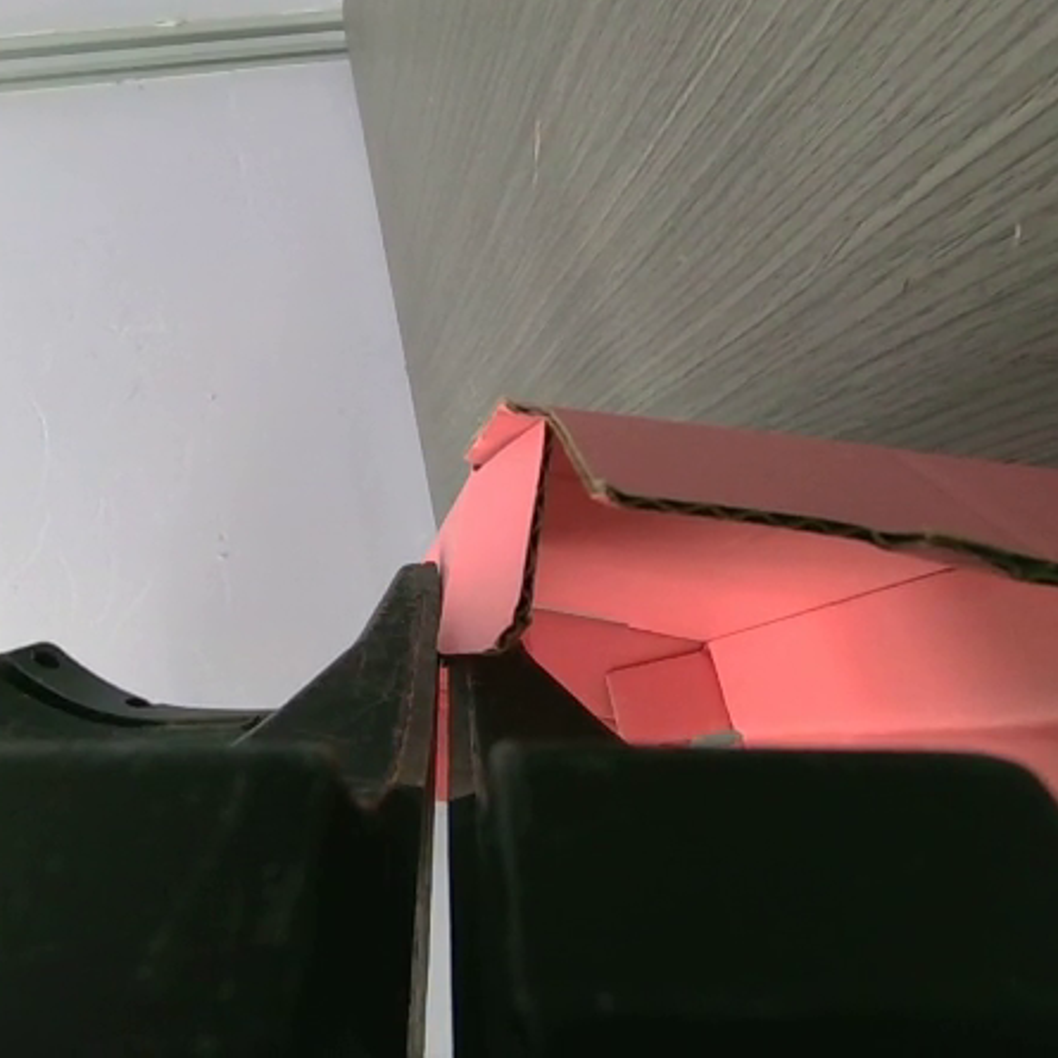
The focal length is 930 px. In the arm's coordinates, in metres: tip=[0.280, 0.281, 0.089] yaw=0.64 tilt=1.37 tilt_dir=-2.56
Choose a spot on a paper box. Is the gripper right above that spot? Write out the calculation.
Paper box: at (830, 576)
Where the gripper would land: (884, 528)
Gap right in the image ≈ -0.001 m
Gap up in the image ≈ -0.013 m
Image right, in the arm's axes = (cos(yaw), sin(yaw)) = (cos(0.64), sin(0.64)) = (0.802, 0.597)
Image up, in the arm's axes = (-sin(yaw), cos(yaw)) = (-0.597, 0.802)
Move = gap right × image right + gap up × image up = -0.001 × (0.802, 0.597) + (-0.013) × (-0.597, 0.802) = (0.007, -0.011) m
Goal = tip + move = (0.280, 0.281) + (0.007, -0.011) = (0.287, 0.270) m
Distance to move = √(0.007² + (-0.011)²) = 0.013 m
Lined up (within 0.02 m)? 0.013 < 0.02, so yes
